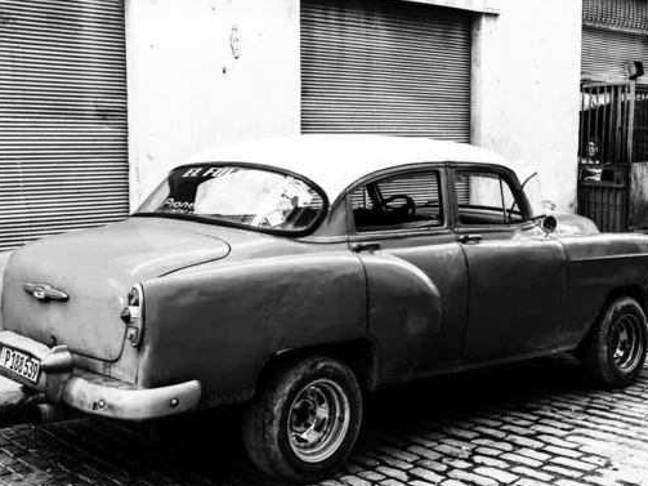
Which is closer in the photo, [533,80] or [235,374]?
[235,374]

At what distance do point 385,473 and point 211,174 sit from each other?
2007mm

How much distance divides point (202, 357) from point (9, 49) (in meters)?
4.66

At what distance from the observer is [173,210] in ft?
18.0

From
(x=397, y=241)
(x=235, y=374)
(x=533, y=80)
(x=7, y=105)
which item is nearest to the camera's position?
(x=235, y=374)

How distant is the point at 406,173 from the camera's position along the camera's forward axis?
18.1ft

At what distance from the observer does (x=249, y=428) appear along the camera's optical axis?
4.57 meters

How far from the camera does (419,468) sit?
498cm

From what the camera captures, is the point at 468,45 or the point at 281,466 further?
the point at 468,45

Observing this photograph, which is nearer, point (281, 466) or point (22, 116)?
point (281, 466)

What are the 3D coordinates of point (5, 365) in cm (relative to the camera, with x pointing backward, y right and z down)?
(-487, -165, 64)

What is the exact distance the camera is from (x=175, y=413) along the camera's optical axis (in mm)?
4171

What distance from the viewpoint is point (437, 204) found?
5.66 metres

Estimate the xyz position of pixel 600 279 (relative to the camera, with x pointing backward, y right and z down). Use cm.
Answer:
(-636, 189, 25)

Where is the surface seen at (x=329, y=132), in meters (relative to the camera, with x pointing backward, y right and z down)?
(-10.33, 0.06, -1.22)

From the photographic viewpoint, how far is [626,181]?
506 inches

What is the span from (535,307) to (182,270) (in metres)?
2.53

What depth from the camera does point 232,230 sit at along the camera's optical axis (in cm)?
497

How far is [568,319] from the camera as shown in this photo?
617cm

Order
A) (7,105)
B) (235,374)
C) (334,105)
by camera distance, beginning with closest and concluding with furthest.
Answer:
(235,374) → (7,105) → (334,105)

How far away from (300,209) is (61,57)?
4063mm

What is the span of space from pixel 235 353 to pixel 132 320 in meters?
0.51

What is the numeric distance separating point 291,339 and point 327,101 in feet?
19.9
